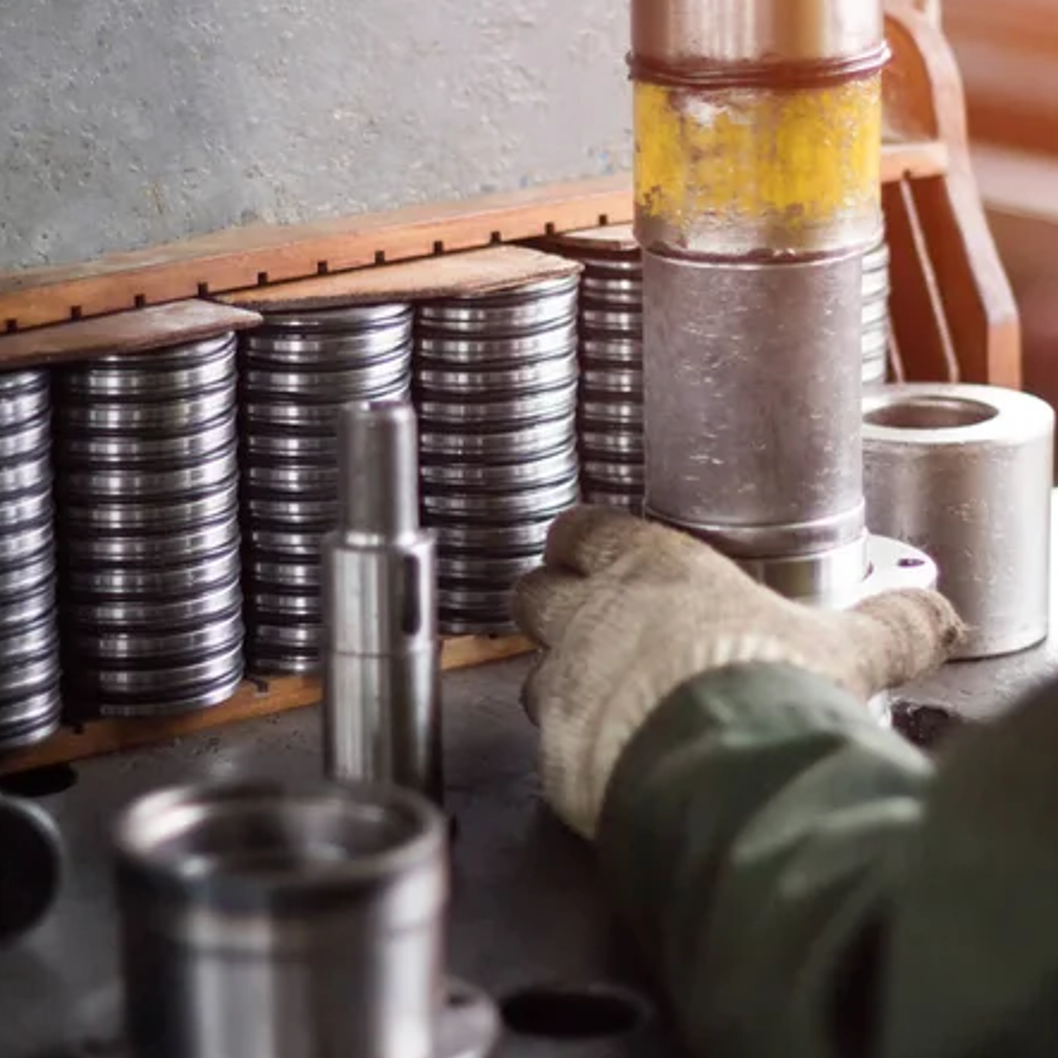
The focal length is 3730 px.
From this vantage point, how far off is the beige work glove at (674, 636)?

That's 141.6 cm.

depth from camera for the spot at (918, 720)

Approximately 167.1 cm.

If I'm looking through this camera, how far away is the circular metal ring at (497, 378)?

Roughly 173.0 cm.

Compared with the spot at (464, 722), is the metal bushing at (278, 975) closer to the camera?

Yes

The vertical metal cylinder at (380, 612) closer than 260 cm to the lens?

Yes

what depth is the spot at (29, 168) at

About 170.0 cm.

